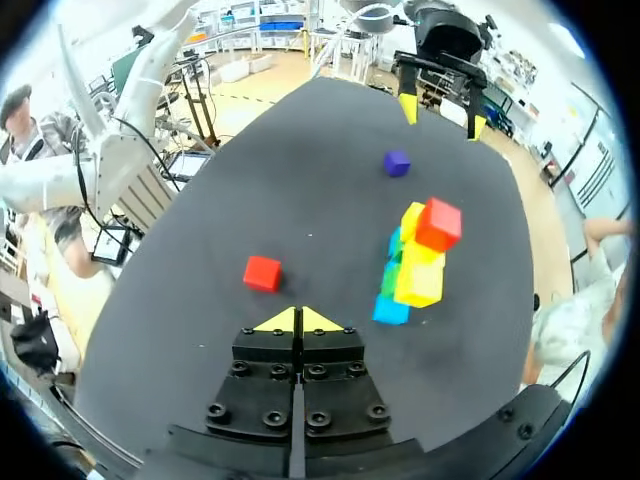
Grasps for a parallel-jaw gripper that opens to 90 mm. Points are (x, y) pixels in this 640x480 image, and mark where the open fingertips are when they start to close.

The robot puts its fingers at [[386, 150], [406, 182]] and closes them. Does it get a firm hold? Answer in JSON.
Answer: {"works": true}

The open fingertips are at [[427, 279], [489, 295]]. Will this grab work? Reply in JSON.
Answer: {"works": false, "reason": "slips"}

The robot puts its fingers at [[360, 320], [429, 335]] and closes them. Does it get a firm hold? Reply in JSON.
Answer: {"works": false, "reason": "misses"}

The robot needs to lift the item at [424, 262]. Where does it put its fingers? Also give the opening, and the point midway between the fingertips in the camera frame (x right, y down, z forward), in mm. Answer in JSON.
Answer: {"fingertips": [[388, 235], [461, 255]], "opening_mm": 78, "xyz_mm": [103, 11, 158]}

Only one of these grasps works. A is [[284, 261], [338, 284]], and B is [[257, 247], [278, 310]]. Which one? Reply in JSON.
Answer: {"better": "B", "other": "finger_hits_object"}

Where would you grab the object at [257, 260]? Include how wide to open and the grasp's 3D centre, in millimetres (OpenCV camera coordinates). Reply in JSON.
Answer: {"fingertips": [[242, 272], [288, 283]], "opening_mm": 54, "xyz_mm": [-45, 49, 224]}

